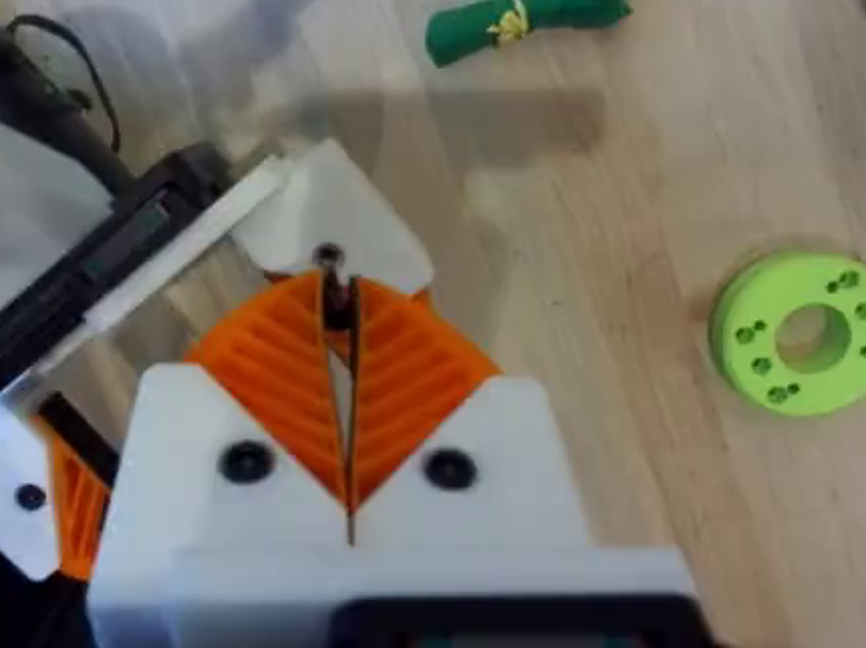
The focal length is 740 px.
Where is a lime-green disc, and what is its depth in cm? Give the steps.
Pixel: (804, 385)
Edges: (804, 254), (804, 415)
Size in pixels = 415 - 254 = 161 px
Physical size ≈ 8.7 cm
Depth = focal length * physical size / size in pixels = 740 * 8.7 / 161 = 40.0 cm
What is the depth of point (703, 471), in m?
0.421
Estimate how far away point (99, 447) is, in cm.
26.3
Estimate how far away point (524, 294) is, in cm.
40.3
